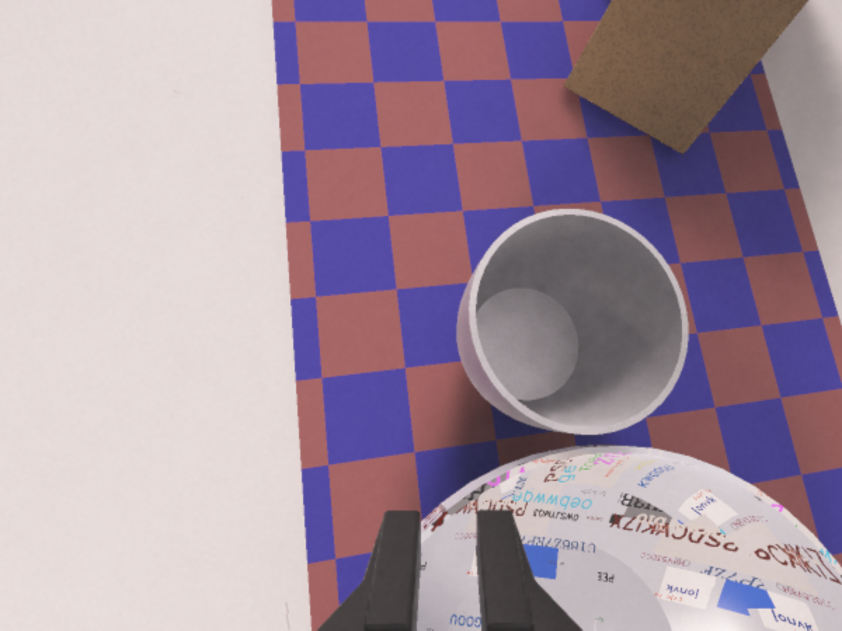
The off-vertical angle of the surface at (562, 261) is 10°.
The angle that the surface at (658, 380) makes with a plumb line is 1°.
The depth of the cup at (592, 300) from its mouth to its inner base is 63 millimetres.
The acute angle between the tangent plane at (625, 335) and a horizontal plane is 82°.
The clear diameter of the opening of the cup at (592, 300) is 69 millimetres.
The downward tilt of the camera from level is 78°.
